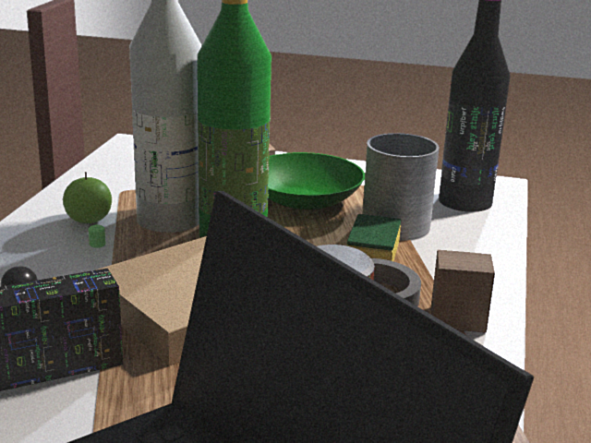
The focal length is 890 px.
the mug at (401, 181) depth estimate (inches) = 44.0
direct distance the sponge at (375, 236)–the mug at (401, 181) (inches) = 3.3
camera depth of the spot at pixel (181, 171) (inches) = 44.1
the spot at pixel (159, 311) distance from viewpoint (inches) = 35.0
the sponge at (375, 236) or the box at (23, 334) farther away = sponge
